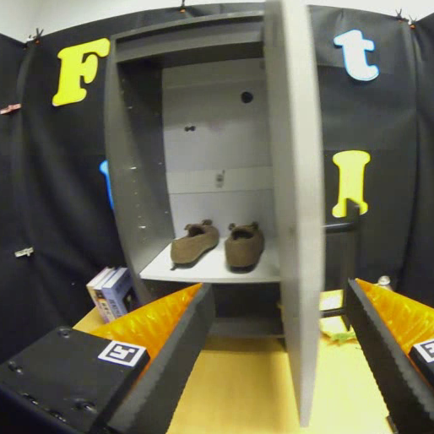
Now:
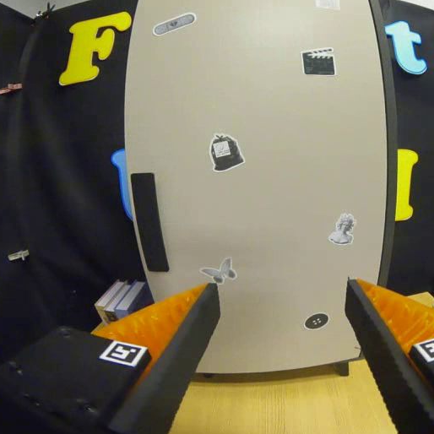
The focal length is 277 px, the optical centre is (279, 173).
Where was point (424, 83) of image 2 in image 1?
[376, 87]
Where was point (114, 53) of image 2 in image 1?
[98, 77]
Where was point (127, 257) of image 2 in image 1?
[115, 250]
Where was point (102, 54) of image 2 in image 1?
[88, 78]
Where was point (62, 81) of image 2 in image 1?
[55, 102]
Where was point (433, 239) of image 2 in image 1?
[394, 233]
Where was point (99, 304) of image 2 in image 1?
[89, 284]
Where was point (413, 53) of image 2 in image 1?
[364, 60]
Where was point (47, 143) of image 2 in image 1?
[46, 156]
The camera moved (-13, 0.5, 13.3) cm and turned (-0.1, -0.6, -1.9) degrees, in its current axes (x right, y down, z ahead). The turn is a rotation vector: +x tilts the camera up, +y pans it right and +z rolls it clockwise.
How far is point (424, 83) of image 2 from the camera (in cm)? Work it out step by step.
Match in image 1: (376, 87)
Lens distortion: too large to triangulate
Depth by eye ≈ 89.8 cm
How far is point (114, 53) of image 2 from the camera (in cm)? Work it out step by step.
Match in image 1: (98, 77)
Lens distortion: too large to triangulate
Depth by eye ≈ 67.4 cm
